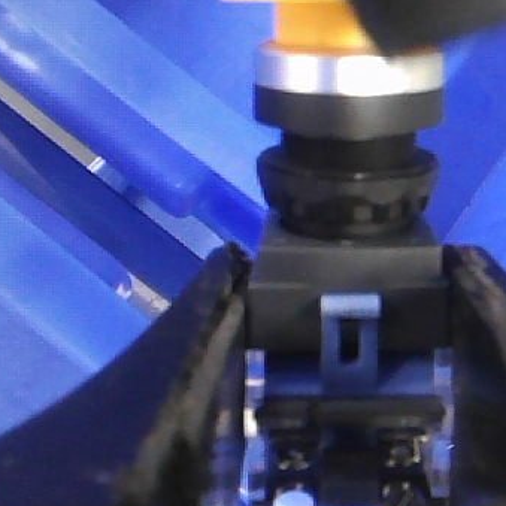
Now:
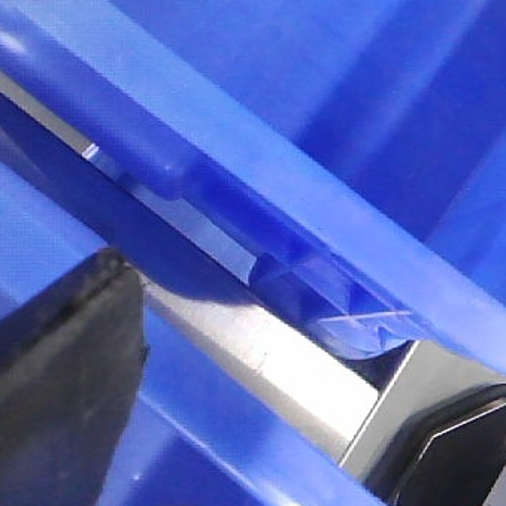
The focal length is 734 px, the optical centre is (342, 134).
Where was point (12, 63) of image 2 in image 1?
[26, 82]
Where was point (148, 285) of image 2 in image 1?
[155, 301]
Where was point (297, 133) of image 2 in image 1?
hidden
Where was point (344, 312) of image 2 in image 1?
hidden
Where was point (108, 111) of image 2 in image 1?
[119, 128]
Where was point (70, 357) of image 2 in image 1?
on the gripper
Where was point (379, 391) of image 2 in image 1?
hidden
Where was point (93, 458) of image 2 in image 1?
on the gripper
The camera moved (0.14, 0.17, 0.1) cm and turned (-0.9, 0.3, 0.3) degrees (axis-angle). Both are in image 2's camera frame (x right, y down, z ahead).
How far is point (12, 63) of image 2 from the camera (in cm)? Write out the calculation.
Same point in image 1: (26, 82)
Lens distortion: small
Corrected for the turn = (26, 82) rotated by (0.9, -0.3, -0.3) degrees = (21, 72)
Shift in x = 21 - 12 = 9 px, too small to triangulate
Depth ≈ 18.7 cm
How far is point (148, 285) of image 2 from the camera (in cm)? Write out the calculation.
Same point in image 1: (155, 301)
Lens distortion: small
Corrected for the turn = (155, 301) rotated by (0.9, -0.3, -0.3) degrees = (152, 290)
Shift in y = 290 - 285 = 5 px, too small to triangulate
Depth ≈ 26.6 cm
